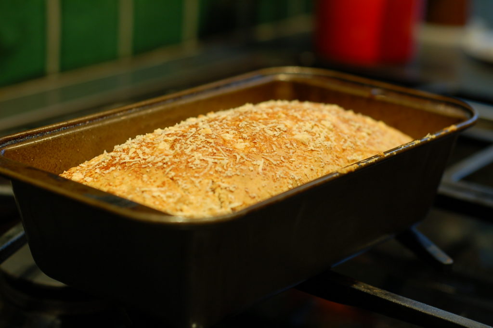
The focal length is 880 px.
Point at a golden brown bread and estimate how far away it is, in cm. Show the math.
Pixel: (235, 157)
Edges: (60, 175), (406, 135)
Apparent size = √((406 − 60)² + (175 − 135)²) = 348 px
Physical size ≈ 19.0 cm
Depth = focal length × physical size ÷ apparent size = 880 × 19.0 ÷ 348 = 48.0 cm
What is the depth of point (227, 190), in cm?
44.2
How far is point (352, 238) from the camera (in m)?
0.48
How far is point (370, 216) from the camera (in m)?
0.49
